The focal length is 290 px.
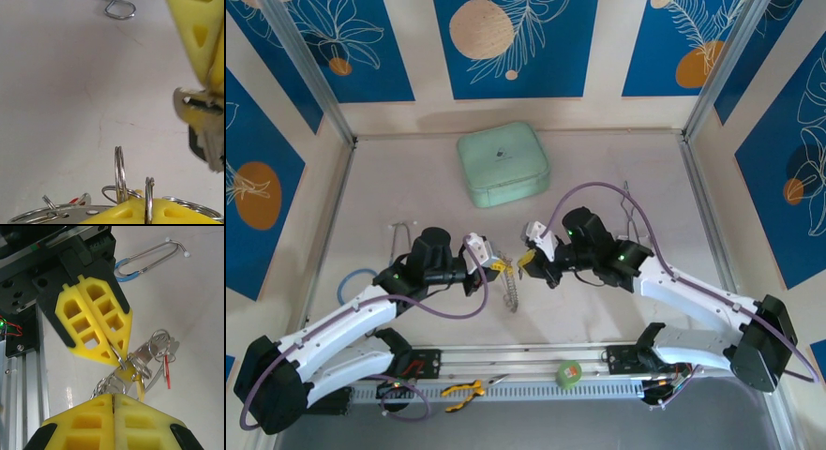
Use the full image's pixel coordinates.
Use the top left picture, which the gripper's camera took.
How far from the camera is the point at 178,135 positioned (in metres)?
0.299

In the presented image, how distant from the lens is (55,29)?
16.56 inches

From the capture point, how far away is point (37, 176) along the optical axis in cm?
28.6

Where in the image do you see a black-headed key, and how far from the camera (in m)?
[212, 128], 0.093 m

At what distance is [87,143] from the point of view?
0.994 feet

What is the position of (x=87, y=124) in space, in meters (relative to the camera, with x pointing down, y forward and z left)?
(0.013, 0.318, 0.026)

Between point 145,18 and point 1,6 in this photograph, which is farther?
point 1,6

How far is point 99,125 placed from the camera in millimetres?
315

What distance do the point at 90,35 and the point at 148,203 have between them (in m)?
0.352

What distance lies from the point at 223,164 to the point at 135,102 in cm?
22.9

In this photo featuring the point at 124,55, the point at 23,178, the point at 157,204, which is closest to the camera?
the point at 157,204

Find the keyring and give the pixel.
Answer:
(148, 191)

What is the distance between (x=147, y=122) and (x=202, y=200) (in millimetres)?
99

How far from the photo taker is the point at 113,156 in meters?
0.291

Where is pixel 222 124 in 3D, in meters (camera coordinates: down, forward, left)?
(0.004, 0.090, -0.036)

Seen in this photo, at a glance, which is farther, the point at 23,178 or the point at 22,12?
the point at 22,12

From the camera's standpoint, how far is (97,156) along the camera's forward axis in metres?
0.293

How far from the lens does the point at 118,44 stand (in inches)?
15.48

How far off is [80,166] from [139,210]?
210mm
